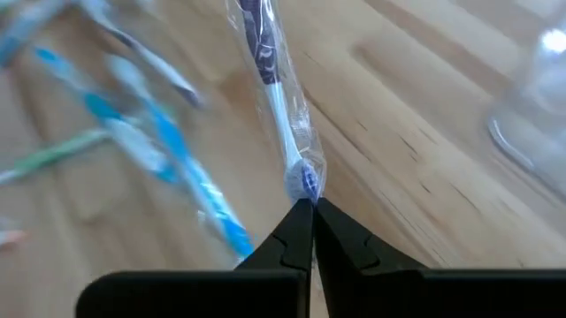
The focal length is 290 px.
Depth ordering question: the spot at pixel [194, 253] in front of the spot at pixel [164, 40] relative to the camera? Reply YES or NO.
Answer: YES
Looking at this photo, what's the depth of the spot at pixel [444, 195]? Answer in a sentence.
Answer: The camera sees the spot at pixel [444, 195] at a depth of 16.4 cm.
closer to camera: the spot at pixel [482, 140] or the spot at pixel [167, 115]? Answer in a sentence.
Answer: Of the spot at pixel [482, 140] and the spot at pixel [167, 115], the one in front from the camera's view is the spot at pixel [482, 140].
